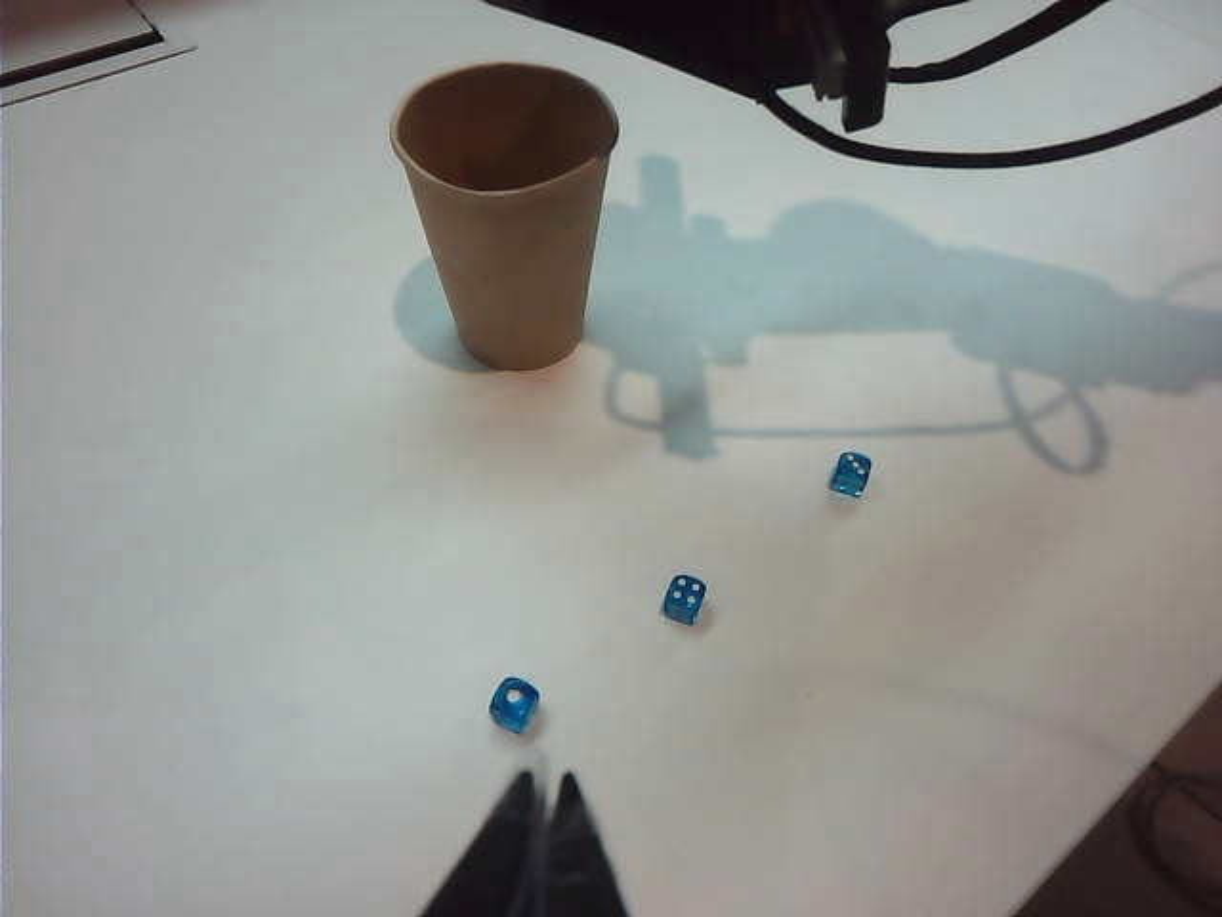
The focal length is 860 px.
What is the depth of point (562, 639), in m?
0.28
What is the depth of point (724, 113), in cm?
46.2
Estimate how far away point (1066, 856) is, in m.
0.25
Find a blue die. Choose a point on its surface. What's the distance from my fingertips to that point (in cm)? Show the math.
Where the fingertips would meet: pixel (542, 808), depth: about 9.5 cm
Blue die: pixel (516, 698), depth: about 25.6 cm
Forward = object depth - fingertip depth = 25.6 - 9.5 = 16.1 cm
Right of the fingertips: about -2.3 cm
Down from the fingertips: about 3.2 cm
Straight-line distance = sqrt(forward^2 + right^2 + down^2) = sqrt(16.1^2 + (-2.3)^2 + 3.2^2) = 16.6 cm
